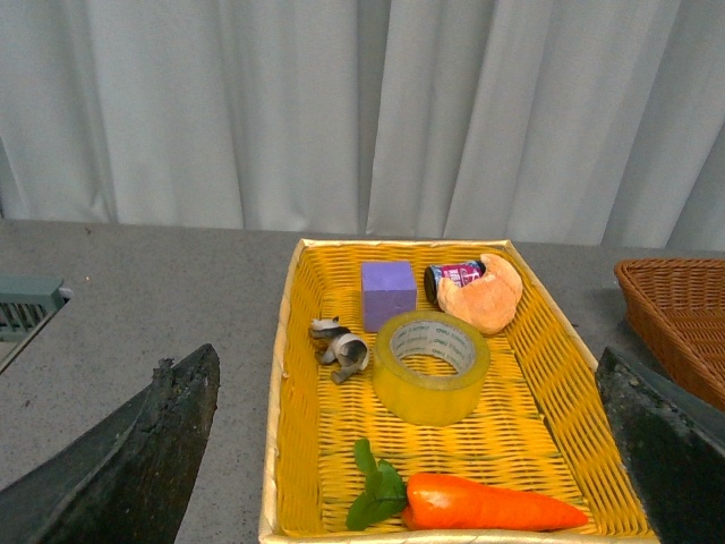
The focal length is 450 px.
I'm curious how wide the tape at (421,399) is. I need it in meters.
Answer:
Roughly 0.104 meters
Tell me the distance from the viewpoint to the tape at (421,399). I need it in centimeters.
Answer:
Roughly 39.9 centimeters
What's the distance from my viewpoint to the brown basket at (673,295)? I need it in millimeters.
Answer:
Roughly 580 millimeters
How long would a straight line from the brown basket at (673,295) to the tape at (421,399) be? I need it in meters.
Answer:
Roughly 0.403 meters
